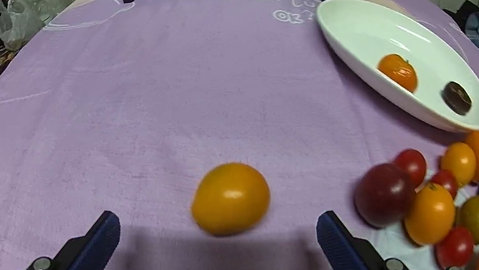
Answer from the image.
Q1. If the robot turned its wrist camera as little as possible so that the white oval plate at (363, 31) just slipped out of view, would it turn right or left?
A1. left

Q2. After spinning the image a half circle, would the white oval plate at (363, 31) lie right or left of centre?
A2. left

